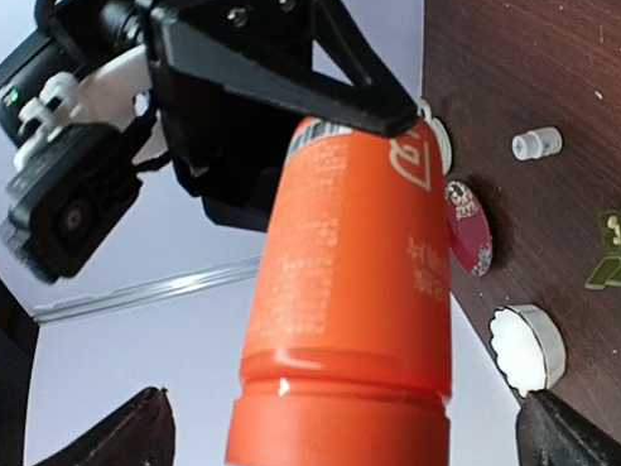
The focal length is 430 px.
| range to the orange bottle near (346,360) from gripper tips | 0.03 m. |
